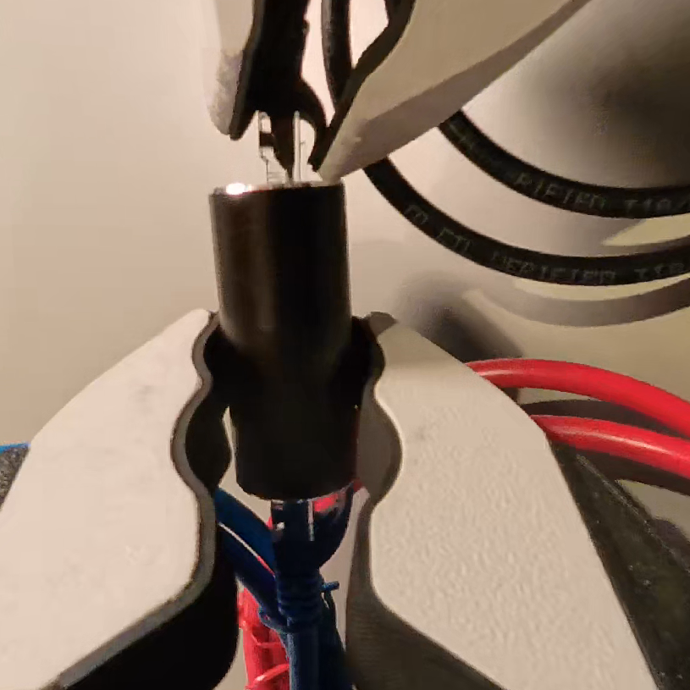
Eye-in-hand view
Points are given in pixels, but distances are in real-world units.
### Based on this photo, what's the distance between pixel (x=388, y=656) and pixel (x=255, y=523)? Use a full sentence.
A straight line from pixel (x=388, y=656) to pixel (x=255, y=523) would be 0.060 m long.

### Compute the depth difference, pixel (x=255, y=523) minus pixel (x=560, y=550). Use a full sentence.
Along the viewing axis, pixel (x=255, y=523) lies beyond pixel (x=560, y=550) by 0.046 m.

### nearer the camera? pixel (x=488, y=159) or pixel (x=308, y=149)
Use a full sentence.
Looking at pixel (x=488, y=159) and pixel (x=308, y=149), the camera sits closer to pixel (x=488, y=159).

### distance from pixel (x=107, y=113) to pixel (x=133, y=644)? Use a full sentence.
Taking depth into account, pixel (x=107, y=113) and pixel (x=133, y=644) are 0.247 m apart.

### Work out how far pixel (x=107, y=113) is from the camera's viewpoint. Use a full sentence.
In this image, the depth of pixel (x=107, y=113) is roughly 0.266 m.

